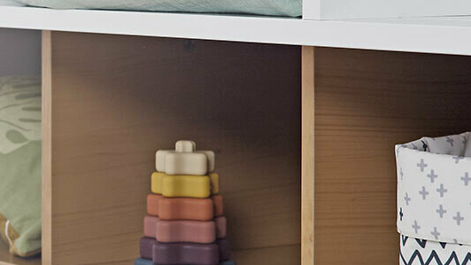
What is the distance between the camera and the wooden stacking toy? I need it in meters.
1.90 meters

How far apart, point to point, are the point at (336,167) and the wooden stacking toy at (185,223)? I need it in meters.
0.24 meters

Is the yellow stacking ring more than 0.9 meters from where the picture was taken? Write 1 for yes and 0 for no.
1

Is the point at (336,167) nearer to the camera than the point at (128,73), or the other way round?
The point at (336,167)

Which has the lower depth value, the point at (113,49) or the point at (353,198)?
The point at (353,198)

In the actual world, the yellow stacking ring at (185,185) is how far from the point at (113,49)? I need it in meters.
0.15 meters

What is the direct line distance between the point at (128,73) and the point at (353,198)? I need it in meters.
0.34 meters

